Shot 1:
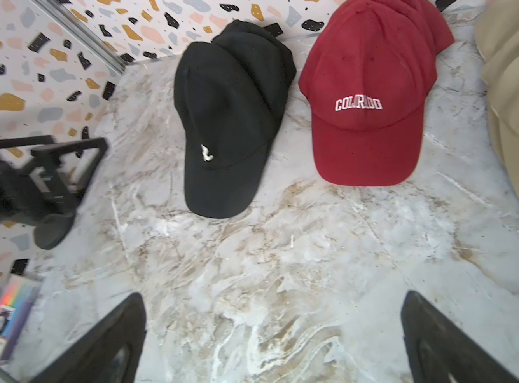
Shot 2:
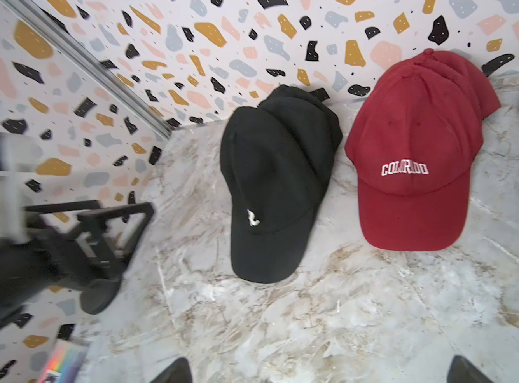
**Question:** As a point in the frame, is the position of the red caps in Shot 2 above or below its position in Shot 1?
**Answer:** below

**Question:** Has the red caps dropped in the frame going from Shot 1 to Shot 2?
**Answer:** yes

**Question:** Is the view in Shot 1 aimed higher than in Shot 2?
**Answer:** no

